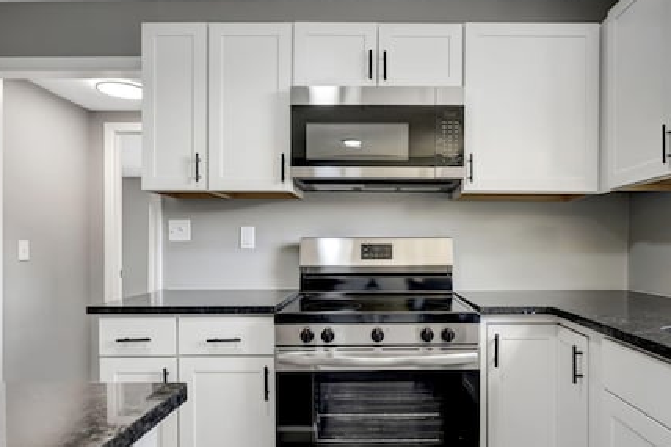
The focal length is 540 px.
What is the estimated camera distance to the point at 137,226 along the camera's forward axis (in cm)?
699

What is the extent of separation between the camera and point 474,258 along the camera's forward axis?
104 inches

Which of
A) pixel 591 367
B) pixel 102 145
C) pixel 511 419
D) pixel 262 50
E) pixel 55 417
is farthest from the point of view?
pixel 102 145

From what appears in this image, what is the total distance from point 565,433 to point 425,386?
56 cm

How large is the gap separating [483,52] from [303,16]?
0.90 m

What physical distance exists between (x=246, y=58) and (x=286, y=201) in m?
0.69

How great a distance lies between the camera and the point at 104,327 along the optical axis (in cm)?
216

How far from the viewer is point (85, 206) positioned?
4.28 meters

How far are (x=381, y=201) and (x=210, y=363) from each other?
1.12 m

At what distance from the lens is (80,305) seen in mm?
4215

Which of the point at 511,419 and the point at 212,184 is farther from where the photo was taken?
the point at 212,184

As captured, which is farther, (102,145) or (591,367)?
(102,145)

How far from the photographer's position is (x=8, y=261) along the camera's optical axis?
3419 millimetres

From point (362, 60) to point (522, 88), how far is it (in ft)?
2.32

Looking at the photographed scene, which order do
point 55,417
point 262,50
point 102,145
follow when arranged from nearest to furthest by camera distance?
1. point 55,417
2. point 262,50
3. point 102,145

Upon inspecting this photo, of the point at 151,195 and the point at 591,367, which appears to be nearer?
the point at 591,367

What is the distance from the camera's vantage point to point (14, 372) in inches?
134

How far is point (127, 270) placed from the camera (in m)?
6.64

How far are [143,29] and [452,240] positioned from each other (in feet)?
5.45

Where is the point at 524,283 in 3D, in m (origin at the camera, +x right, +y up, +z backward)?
(0.95, -0.30, -2.61)

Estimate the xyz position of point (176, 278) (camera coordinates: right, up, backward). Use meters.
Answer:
(-0.79, -0.28, -2.77)

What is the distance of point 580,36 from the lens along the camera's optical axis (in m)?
2.31

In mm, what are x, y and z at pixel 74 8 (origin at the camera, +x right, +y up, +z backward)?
(-1259, 1037, -2824)
